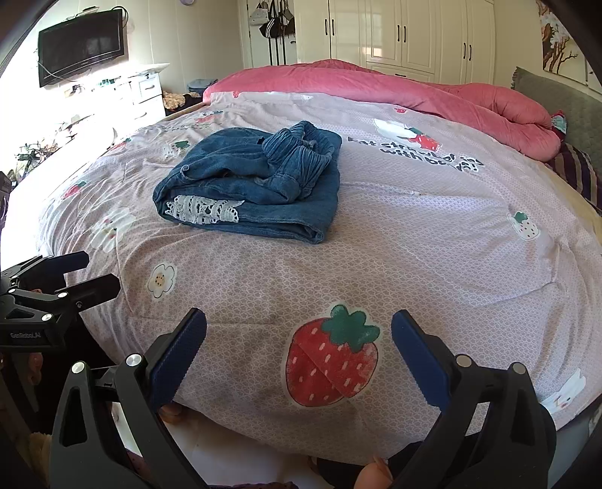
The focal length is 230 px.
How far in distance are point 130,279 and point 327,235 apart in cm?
18.9

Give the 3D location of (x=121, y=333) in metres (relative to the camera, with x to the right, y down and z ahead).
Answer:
(-0.164, 0.079, 0.155)

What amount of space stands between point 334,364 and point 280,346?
0.036m

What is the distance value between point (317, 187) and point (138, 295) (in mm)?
198

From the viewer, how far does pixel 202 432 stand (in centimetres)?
12.7

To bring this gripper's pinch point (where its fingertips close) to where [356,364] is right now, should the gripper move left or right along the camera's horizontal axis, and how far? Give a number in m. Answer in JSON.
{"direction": "right", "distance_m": 0.033}

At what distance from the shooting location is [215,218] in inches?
7.60

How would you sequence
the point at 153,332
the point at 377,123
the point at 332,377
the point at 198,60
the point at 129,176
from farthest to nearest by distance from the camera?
the point at 198,60
the point at 377,123
the point at 129,176
the point at 153,332
the point at 332,377

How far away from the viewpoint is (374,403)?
4.33 inches

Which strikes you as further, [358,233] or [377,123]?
[377,123]

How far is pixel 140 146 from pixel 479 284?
27.61 inches

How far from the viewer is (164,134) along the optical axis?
1.634 feet

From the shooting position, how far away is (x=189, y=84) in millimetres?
1815

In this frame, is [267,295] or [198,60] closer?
[267,295]

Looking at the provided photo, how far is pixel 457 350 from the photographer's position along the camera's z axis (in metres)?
0.110

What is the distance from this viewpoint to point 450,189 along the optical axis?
24.6cm

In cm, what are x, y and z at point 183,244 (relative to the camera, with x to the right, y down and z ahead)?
(-10.5, -0.3, 19.1)

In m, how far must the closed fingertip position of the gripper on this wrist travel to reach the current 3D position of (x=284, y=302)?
0.024

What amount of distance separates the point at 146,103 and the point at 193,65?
1.159m

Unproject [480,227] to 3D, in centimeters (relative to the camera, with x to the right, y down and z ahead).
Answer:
(19.1, -2.1, 18.7)

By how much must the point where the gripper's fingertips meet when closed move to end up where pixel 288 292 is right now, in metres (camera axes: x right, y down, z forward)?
(-0.008, -0.005, 0.027)

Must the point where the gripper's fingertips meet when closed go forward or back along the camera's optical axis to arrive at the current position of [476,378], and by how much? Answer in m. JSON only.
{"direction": "back", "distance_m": 0.080}

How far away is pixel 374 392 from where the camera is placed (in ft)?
0.370

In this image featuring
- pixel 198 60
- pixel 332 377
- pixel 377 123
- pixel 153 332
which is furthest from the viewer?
pixel 198 60

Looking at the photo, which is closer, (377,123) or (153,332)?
(153,332)

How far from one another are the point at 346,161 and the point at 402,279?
0.690 ft

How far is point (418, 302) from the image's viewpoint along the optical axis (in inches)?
5.49
